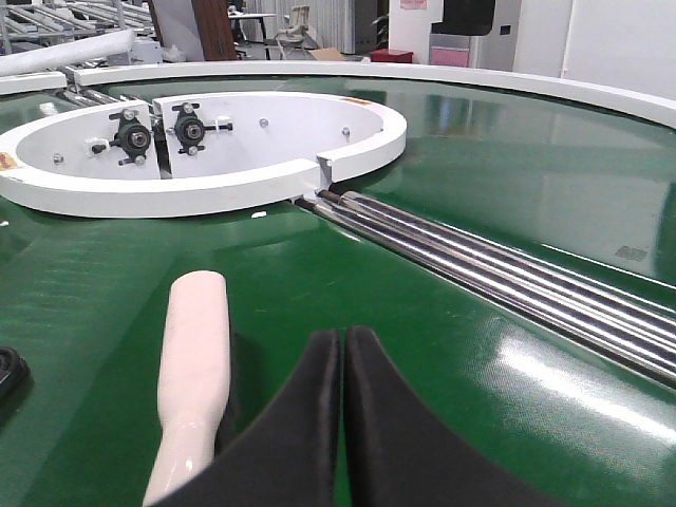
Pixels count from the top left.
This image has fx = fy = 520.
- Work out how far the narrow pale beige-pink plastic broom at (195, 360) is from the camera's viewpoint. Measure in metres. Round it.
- ~0.28 m.
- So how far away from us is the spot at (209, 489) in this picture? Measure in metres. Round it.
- ~0.06 m.
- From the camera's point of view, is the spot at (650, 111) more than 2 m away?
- Nope.
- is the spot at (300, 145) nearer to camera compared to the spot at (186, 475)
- Nope.
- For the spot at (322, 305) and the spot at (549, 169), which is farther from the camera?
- The spot at (549, 169).
